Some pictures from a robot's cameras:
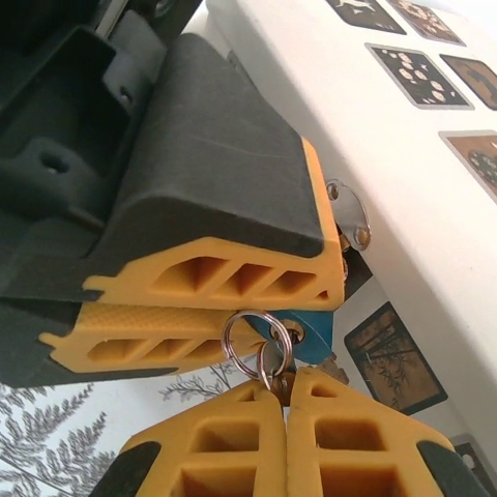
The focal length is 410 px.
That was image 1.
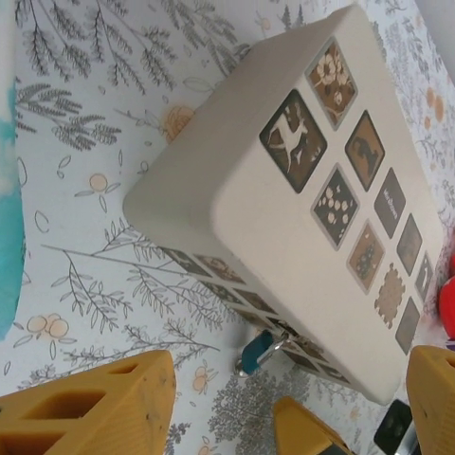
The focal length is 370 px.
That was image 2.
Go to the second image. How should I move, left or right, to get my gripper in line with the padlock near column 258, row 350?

Left.

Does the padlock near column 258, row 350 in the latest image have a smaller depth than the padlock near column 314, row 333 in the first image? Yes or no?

No.

